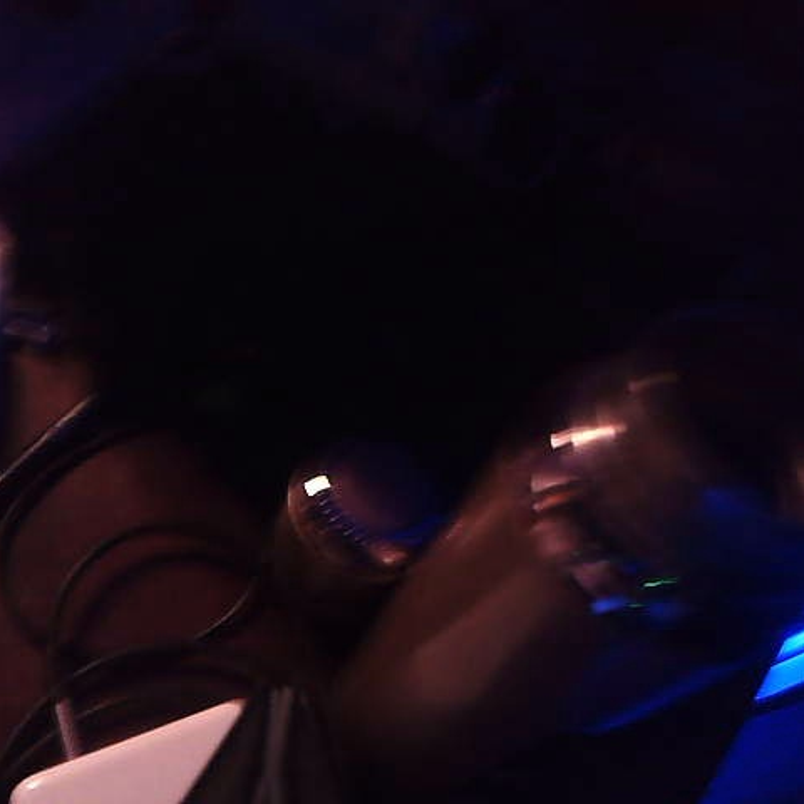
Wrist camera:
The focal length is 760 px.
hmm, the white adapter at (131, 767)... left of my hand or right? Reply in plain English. Relative to the gripper, the white adapter at (131, 767) is on the left.
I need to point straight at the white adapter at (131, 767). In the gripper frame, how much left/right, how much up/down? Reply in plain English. The alignment correction needed for the white adapter at (131, 767) in the gripper frame is 65 millimetres to the left and 152 millimetres down.
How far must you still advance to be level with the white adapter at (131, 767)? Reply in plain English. The forward distance from the fingertips along the tool axis to the white adapter at (131, 767) is 87 millimetres.
